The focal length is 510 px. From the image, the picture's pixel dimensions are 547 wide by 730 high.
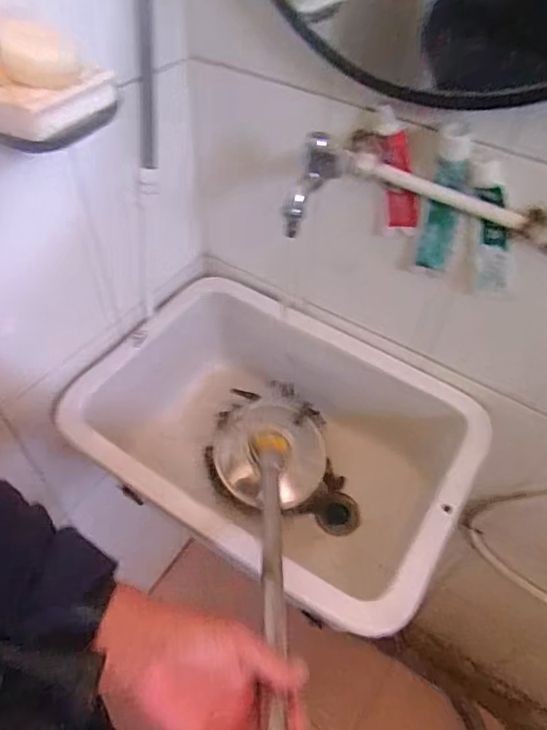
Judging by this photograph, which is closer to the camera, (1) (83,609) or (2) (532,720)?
(1) (83,609)

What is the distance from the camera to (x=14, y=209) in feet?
1.650

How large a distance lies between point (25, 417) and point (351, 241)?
19.21 inches

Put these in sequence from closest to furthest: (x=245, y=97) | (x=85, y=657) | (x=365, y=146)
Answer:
(x=85, y=657)
(x=365, y=146)
(x=245, y=97)

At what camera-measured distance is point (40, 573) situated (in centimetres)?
32.9

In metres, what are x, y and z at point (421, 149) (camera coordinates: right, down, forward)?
(0.153, -0.223, 0.530)

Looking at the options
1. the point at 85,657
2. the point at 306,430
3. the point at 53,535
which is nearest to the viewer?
the point at 85,657

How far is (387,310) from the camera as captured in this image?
718 millimetres

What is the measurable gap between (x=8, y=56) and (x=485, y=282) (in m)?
0.523

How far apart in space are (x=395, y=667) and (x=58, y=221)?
1.230m

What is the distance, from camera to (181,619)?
0.362 m

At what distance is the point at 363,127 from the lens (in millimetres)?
562

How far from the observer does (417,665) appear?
122.3 centimetres

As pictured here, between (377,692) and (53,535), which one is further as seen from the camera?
(377,692)

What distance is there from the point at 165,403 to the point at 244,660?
0.586m

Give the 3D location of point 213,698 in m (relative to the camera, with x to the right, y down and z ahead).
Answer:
(-0.042, 0.231, 0.356)

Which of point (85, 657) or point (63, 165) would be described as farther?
point (63, 165)

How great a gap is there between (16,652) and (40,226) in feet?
1.317

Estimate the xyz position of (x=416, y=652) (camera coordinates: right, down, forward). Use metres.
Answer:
(0.343, 0.691, 1.231)

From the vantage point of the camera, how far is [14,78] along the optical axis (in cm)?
42.4

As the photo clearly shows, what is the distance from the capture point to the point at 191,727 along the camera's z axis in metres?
0.348

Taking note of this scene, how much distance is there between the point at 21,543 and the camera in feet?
1.092

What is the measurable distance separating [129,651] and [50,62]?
1.518 ft
